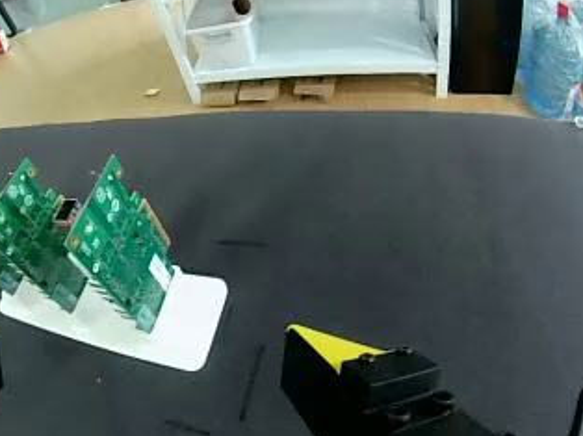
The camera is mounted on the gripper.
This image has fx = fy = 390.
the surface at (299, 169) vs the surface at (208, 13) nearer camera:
the surface at (299, 169)
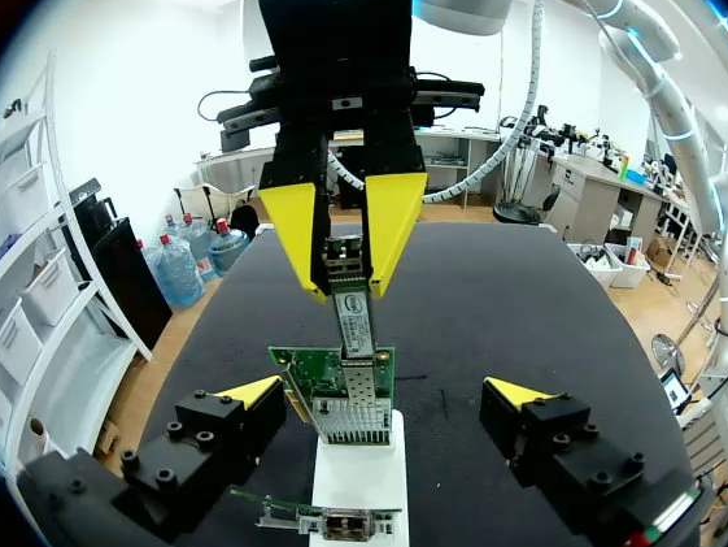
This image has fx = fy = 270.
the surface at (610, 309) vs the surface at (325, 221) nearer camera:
the surface at (325, 221)
